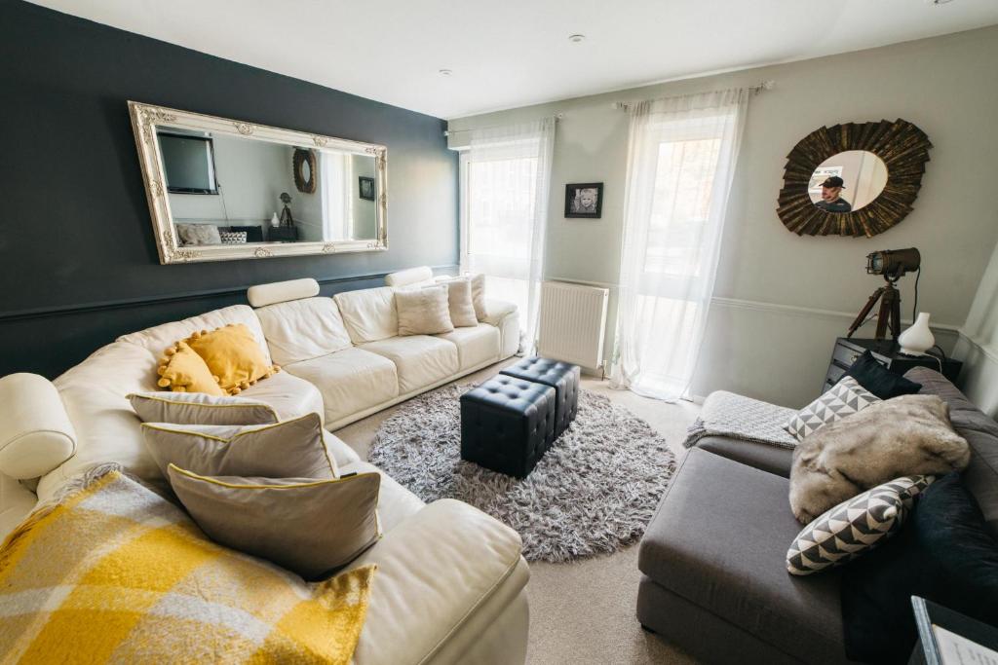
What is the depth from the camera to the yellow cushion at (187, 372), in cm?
198.5
